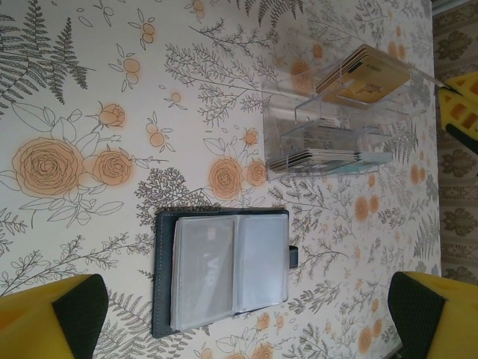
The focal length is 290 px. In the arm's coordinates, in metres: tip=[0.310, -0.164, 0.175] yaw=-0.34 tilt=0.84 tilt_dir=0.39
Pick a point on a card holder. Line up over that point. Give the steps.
Card holder: at (224, 273)
Going straight down, the gripper lands at: (108, 238)
Offset right in the image ≈ 0.100 m
Offset up in the image ≈ -0.040 m
Image right, in the arm's axes = (cos(yaw), sin(yaw)) = (cos(-0.34), sin(-0.34)) = (0.943, -0.333)
Image up, in the arm's axes = (-sin(yaw), cos(yaw)) = (0.333, 0.943)
Move = offset right × image right + offset up × image up = 0.100 × (0.943, -0.333) + (-0.040) × (0.333, 0.943) = (0.081, -0.071) m
Goal = tip + move = (0.310, -0.164) + (0.081, -0.071) = (0.391, -0.235) m
Length of the move = √(0.081² + (-0.071)²) = 0.108 m
Lined up to begin with (within 0.02 m)? 0.108 ≥ 0.02, so no
